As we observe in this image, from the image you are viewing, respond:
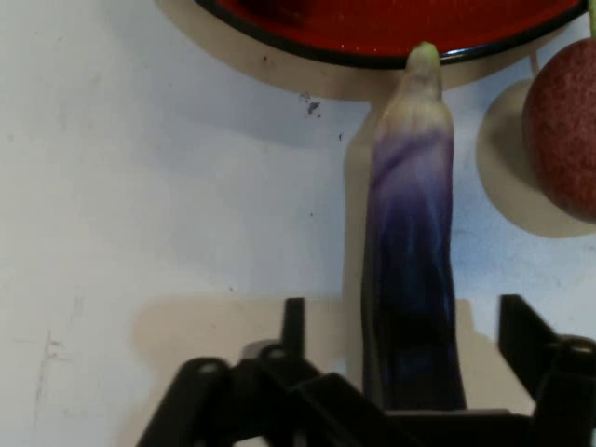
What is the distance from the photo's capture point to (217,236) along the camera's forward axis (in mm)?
244

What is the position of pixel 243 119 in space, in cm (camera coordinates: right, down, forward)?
(-2.4, -4.6, 25.0)

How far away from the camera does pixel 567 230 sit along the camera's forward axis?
23.2 centimetres

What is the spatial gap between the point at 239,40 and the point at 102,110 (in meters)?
0.069

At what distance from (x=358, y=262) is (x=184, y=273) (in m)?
0.075

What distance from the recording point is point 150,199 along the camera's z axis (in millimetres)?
249

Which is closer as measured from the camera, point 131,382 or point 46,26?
point 131,382

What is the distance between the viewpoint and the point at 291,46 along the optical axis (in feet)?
0.717

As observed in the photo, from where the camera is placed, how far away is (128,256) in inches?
9.70

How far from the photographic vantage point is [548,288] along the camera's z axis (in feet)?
0.755

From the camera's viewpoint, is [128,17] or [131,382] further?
[128,17]

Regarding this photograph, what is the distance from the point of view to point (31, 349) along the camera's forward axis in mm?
245

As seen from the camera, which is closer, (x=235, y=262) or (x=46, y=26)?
(x=235, y=262)

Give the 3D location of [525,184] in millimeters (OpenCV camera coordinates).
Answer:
(94, -16, 236)

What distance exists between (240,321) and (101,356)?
61 millimetres

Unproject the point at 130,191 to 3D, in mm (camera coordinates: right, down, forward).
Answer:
(-74, -14, 250)

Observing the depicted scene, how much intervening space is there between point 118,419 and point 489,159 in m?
0.190

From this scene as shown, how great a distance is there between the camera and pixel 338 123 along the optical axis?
246 mm

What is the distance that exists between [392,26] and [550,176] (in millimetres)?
89

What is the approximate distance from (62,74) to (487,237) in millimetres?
202

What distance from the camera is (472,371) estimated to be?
22.9cm
